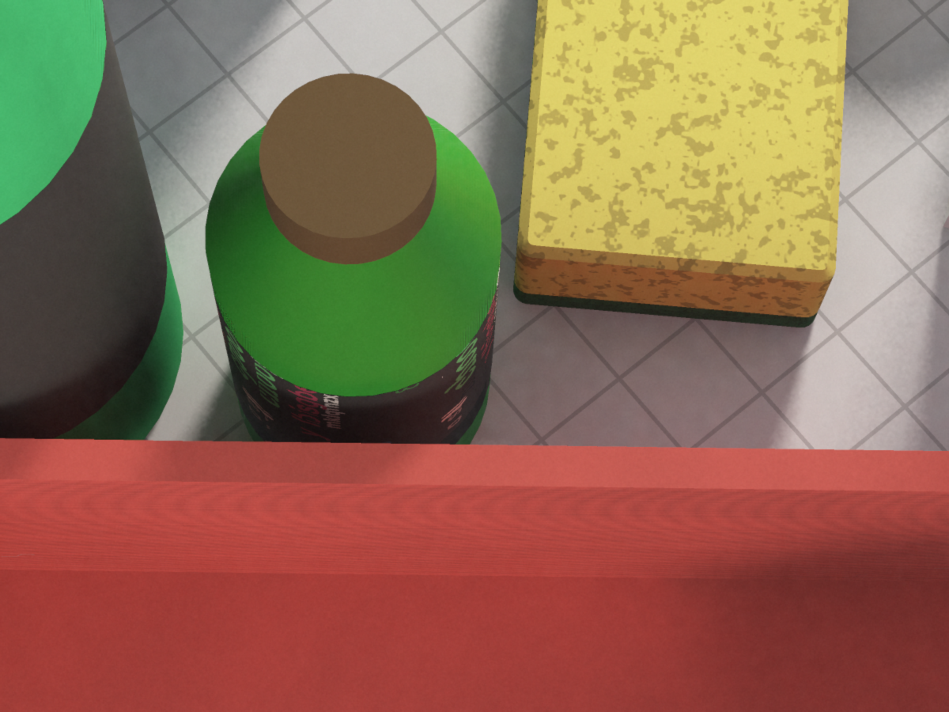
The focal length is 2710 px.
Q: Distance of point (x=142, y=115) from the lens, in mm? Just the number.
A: 596
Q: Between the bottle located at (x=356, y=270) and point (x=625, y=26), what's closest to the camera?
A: bottle located at (x=356, y=270)
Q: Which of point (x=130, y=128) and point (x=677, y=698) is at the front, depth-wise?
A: point (x=130, y=128)
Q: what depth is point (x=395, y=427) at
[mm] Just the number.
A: 521
